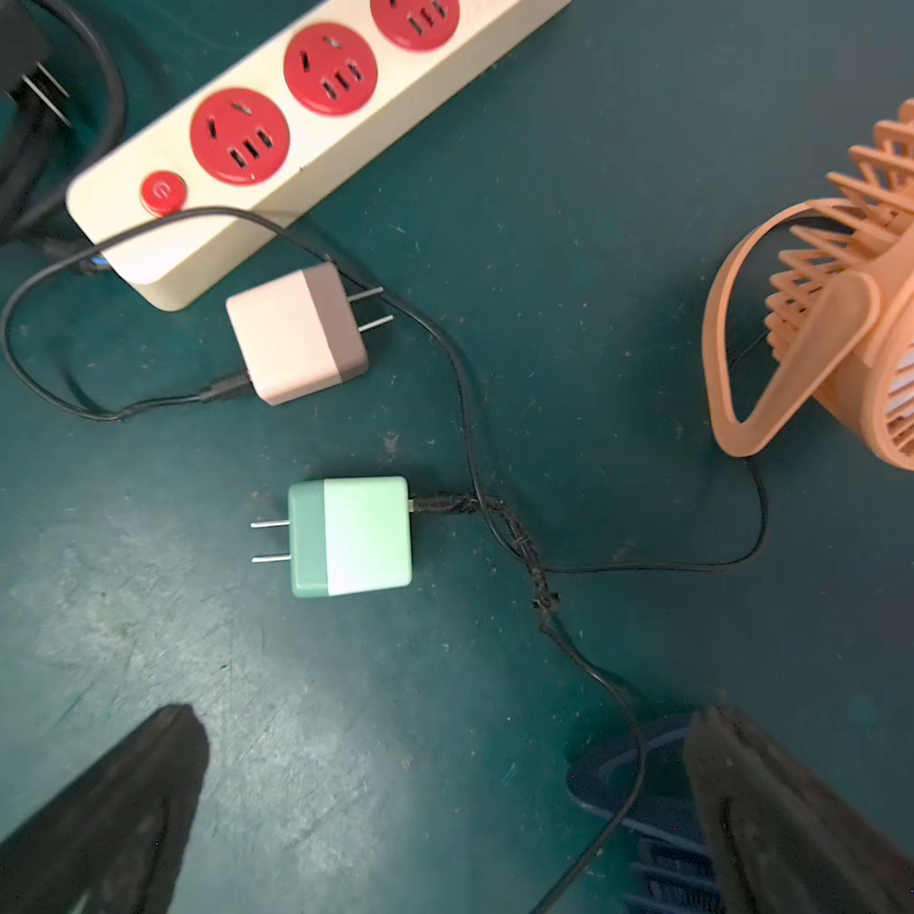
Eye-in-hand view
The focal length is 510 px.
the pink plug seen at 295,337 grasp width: 4 cm.
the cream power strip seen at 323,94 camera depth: 21 cm.
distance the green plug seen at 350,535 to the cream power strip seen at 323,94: 17 cm.
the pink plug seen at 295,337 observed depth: 20 cm.
